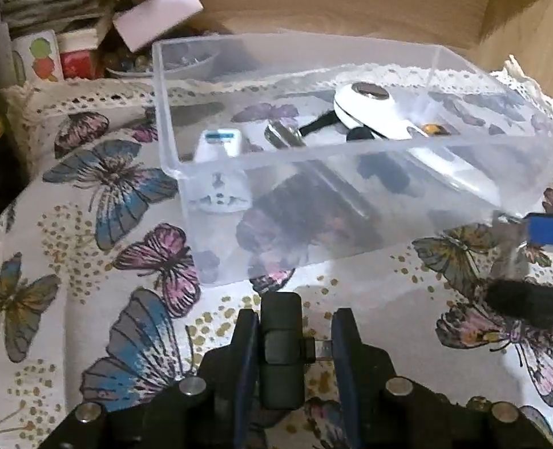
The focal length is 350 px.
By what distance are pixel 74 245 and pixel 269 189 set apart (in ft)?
0.401

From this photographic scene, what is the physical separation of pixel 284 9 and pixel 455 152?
295 mm

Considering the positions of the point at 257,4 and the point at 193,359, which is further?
the point at 257,4

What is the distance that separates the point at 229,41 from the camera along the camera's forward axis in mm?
224

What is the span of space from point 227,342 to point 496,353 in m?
0.134

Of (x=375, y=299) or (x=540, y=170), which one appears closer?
(x=375, y=299)

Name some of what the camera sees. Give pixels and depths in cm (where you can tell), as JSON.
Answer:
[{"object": "clear plastic box", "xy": [354, 206]}, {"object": "white adapter", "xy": [219, 146], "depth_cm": 17.8}, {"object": "butterfly-print cloth", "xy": [79, 263], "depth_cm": 16.5}]

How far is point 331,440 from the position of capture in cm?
11.8

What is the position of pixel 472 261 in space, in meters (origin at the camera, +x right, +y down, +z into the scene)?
(0.118, 0.022, 0.189)

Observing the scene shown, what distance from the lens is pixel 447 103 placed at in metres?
0.293

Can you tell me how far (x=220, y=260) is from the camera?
0.503 ft

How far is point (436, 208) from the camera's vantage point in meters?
0.180

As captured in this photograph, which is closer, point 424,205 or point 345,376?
point 345,376

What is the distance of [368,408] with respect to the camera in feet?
0.236

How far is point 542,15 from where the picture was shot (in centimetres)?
30.7

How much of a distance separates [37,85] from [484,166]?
0.983 feet

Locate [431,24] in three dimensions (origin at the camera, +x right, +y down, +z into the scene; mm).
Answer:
(213, -286, 403)

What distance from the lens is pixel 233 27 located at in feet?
1.117
